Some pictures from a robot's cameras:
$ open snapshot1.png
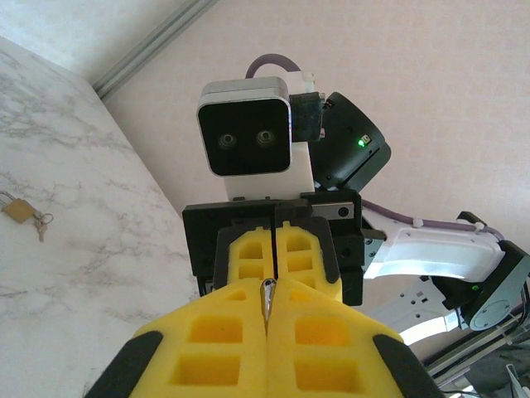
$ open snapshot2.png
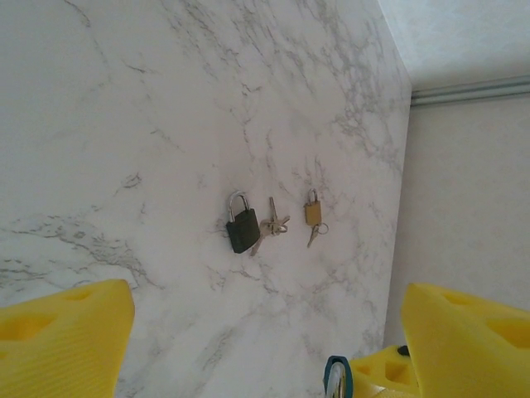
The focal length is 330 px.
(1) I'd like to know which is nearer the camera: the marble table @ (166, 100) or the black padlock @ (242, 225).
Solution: marble table
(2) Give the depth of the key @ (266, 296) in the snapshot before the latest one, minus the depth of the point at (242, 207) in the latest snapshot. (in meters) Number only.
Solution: -0.212
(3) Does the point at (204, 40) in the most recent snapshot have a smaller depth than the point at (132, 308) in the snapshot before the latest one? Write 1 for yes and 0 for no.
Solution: 1
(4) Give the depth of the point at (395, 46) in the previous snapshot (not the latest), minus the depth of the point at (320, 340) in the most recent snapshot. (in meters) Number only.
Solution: 0.309
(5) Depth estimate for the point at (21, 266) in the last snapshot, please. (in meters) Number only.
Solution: 0.159
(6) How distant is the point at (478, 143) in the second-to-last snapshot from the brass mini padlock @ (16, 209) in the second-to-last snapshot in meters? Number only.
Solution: 0.850
